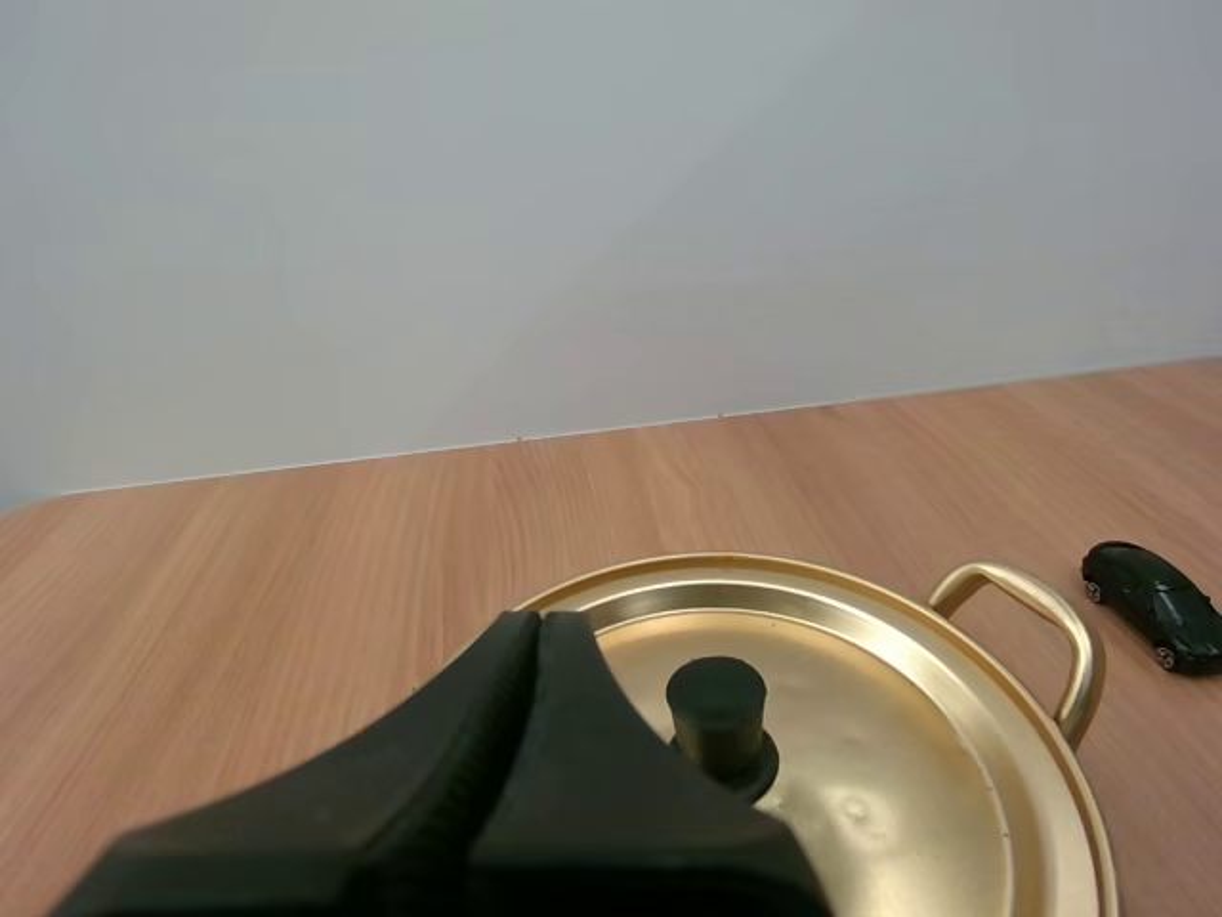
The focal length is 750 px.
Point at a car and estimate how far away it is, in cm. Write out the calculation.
Position in the image: (1127, 577)
Edge pixels: (1137, 630), (1184, 578)
Size in pixels = sqrt((1184 - 1137)**2 + (630 - 578)**2) = 70 px
Real size ~ 2.9 cm
Distance = focal length * real size / size in pixels = 750 * 2.9 / 70 = 31.1 cm
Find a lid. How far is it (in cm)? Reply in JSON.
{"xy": [930, 791], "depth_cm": 18.4}
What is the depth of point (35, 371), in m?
0.434
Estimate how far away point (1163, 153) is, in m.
0.462
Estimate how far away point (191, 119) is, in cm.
37.9
